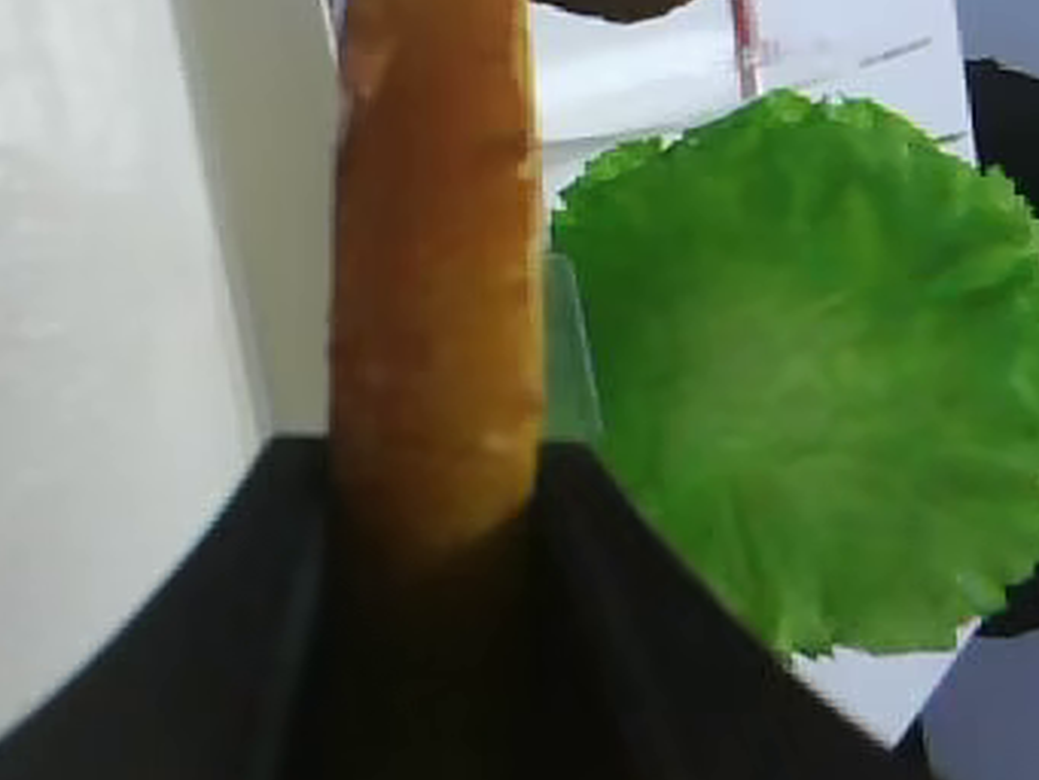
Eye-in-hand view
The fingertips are 11.7cm off the table.
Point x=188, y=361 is 0.0cm above the table.
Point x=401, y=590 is 12.4cm above the table.
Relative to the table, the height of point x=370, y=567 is 12.2cm.
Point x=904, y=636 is 8.3cm above the table.
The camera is 19.1cm above the table.
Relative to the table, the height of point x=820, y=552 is 6.8cm.
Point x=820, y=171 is 7.4cm above the table.
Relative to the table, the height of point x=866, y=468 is 7.6cm.
